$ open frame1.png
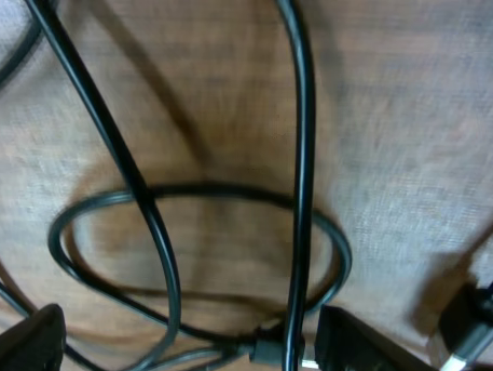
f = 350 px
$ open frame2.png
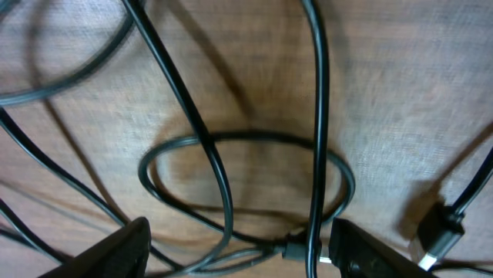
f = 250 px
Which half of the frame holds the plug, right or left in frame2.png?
right

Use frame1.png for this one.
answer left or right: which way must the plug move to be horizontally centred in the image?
left

